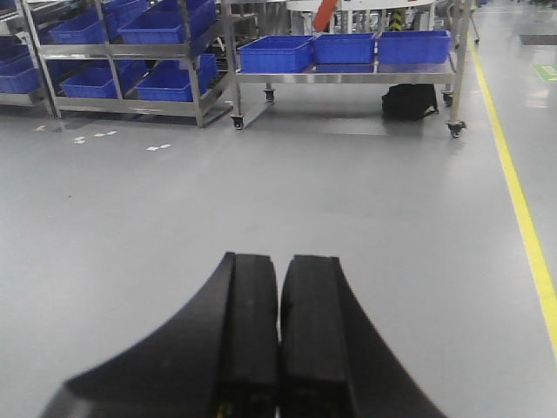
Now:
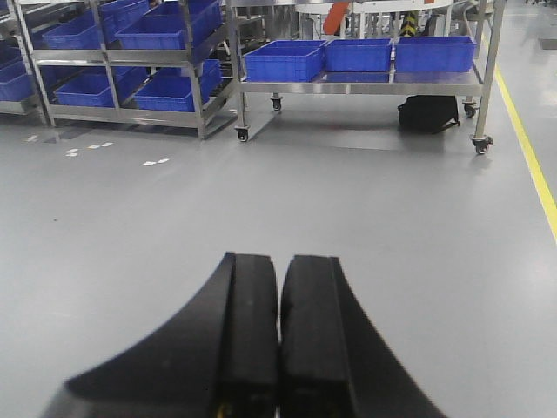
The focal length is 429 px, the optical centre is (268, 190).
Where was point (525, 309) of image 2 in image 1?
[481, 260]
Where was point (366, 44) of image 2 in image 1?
[351, 38]
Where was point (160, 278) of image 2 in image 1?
[166, 241]
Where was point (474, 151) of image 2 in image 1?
[450, 135]
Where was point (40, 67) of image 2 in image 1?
[46, 61]
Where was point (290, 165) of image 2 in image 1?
[281, 148]
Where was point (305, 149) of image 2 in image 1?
[295, 135]
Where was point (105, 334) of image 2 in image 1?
[120, 285]
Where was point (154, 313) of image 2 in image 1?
[161, 268]
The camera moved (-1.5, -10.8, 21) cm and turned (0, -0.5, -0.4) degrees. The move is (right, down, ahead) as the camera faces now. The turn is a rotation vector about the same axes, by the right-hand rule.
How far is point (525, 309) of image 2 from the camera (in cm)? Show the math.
In image 1: (481, 260)
Lens distortion: small
Without the rotation = (481, 260) rotated by (0, 0.5, 0.4) degrees = (485, 262)
Shift in y = 262 − 309 = -47 px
Pixels from centre = 262 − 190 = 72 px
Depth = (focal length × move down − pixels from centre × move ahead) / shift = (429 × (-10.8) − 72 × 21) / (-47) = (-4633.2 − 1512) / (-47) = -6145.2 / (-47) = 130.7 cm
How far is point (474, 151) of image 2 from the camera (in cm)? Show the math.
In image 1: (450, 135)
Lens distortion: small
Without the rotation = (450, 135) rotated by (0, 0.5, 0.4) degrees = (455, 136)
Shift in x = 455 − 474 = -19 px
Pixels from centre = 455 − 268 = 187 px
Depth = (focal length × move right − pixels from centre × move ahead) / shift = (429 × (-1.5) − 187 × 21) / (-19) = (-643.5 − 3927) / (-19) = -4570.5 / (-19) = 240.6 cm
